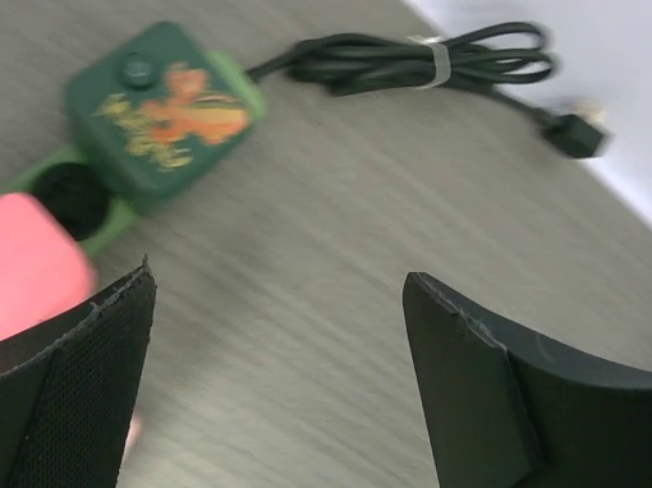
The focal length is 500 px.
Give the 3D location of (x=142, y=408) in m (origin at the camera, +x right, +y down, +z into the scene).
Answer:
(-0.093, 0.083, 0.250)

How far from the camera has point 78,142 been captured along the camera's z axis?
200 mm

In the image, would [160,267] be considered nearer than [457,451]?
No

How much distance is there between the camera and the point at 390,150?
33.4cm

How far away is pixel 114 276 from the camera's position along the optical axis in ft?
0.828

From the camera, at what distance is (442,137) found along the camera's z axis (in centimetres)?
35.3

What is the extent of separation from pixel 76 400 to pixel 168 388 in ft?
0.576

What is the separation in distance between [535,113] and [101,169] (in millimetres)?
314

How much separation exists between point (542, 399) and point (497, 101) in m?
0.345

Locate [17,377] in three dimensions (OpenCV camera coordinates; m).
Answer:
(-0.046, 0.020, 0.072)

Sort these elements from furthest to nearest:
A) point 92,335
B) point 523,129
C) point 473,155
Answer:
point 523,129, point 473,155, point 92,335

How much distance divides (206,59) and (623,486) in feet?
0.610

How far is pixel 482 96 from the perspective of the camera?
37.3 cm

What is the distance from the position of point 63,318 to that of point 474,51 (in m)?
0.309

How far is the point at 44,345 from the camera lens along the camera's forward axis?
88 mm

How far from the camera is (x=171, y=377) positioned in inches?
10.17

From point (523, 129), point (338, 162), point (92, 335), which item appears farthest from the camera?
point (523, 129)

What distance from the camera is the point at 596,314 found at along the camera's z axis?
39.2 centimetres

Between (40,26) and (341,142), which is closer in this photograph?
(40,26)

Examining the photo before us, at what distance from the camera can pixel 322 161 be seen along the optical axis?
0.312m

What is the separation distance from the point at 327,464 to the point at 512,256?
19.1 centimetres

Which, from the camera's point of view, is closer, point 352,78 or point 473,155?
point 352,78

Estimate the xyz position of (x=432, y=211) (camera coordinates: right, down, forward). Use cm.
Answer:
(7.1, -2.2, 34.1)
